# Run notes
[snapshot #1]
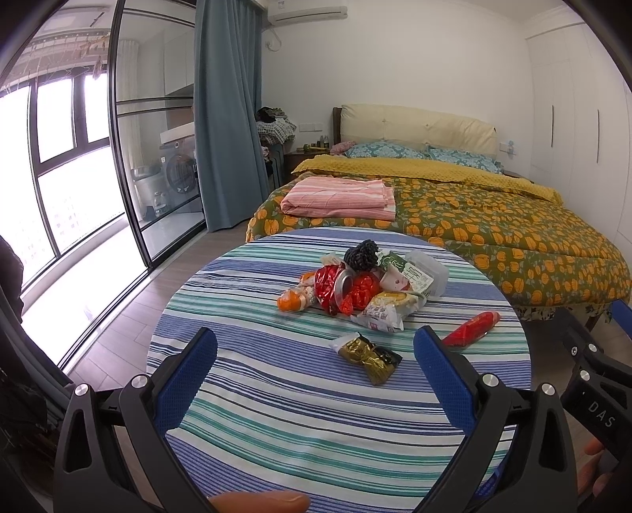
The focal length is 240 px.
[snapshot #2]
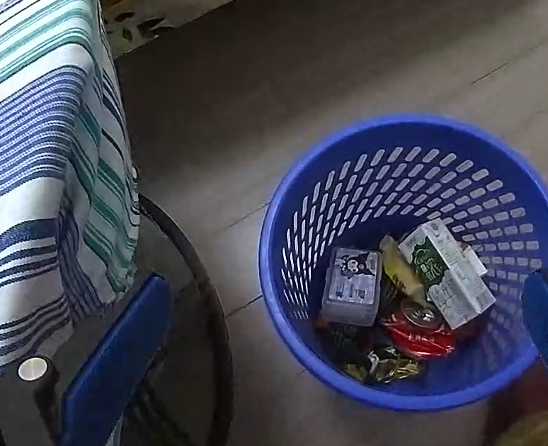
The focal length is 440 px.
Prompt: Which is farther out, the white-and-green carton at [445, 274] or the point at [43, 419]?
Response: white-and-green carton at [445, 274]

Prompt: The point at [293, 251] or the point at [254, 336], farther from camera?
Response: point at [254, 336]

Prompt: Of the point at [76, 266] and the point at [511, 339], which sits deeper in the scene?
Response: point at [511, 339]

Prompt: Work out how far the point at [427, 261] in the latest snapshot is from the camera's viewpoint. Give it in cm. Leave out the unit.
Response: 46.1

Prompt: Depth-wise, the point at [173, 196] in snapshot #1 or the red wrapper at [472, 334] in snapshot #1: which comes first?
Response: red wrapper at [472, 334] in snapshot #1

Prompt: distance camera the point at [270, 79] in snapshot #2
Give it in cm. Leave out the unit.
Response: 74.5

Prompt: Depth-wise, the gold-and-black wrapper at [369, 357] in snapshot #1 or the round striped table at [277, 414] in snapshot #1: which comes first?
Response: round striped table

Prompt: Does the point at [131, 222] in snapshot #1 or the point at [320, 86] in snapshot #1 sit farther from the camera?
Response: point at [320, 86] in snapshot #1

